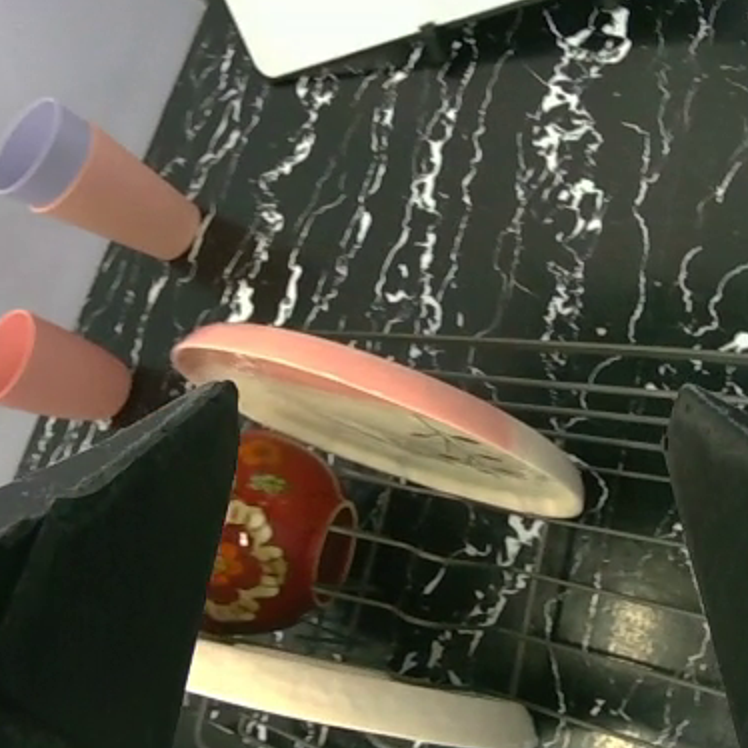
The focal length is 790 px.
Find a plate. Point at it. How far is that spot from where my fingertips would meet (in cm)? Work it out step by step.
Where the fingertips would meet: at (444, 405), depth ≈ 14.9 cm
Plate: at (323, 415), depth ≈ 40.1 cm
Forward = object depth − fingertip depth = 40.1 − 14.9 = 25.2 cm
Right of the fingertips ≈ -6.5 cm
Down from the fingertips ≈ 3.8 cm
Total distance = √(forward² + right² + down²) = √(25.2² + (-6.5)² + 3.8²) = 26.3 cm
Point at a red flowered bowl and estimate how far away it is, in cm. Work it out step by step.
Position in the image: (279, 545)
Edges: (267, 631), (306, 451)
Apparent size = √((306 − 267)² + (631 − 451)²) = 184 px
Physical size ≈ 9.5 cm
Distance = focal length × physical size / apparent size = 790 × 9.5 / 184 = 40.8 cm
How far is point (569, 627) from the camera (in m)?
0.410
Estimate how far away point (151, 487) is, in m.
0.109
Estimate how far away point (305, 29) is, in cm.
68.8
